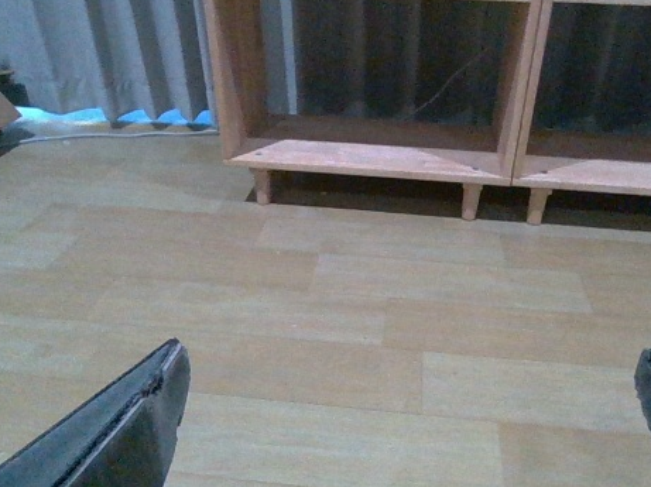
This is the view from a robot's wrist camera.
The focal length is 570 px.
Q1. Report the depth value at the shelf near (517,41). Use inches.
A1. 40.4 in.

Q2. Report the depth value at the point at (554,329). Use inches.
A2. 35.2 in.

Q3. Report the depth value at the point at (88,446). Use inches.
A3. 2.9 in.

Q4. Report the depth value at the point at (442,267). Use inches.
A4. 41.3 in.

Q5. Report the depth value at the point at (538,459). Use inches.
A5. 27.3 in.

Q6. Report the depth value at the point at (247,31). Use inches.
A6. 47.8 in.

